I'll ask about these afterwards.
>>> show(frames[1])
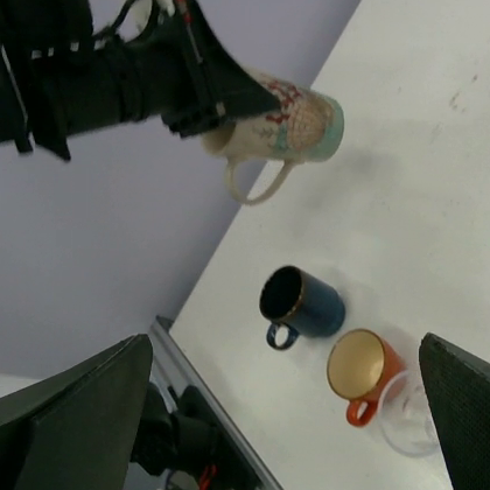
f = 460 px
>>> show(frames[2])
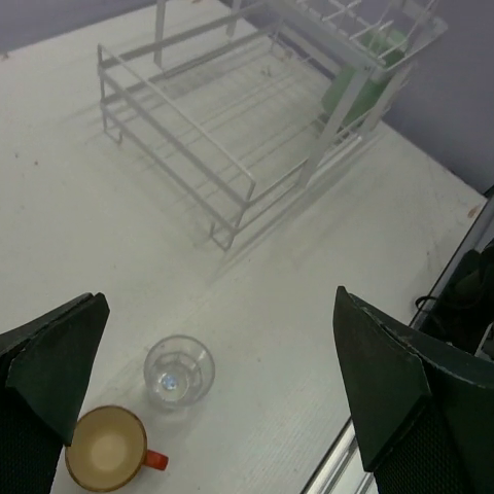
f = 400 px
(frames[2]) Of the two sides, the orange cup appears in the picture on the left.
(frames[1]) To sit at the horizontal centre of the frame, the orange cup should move left.
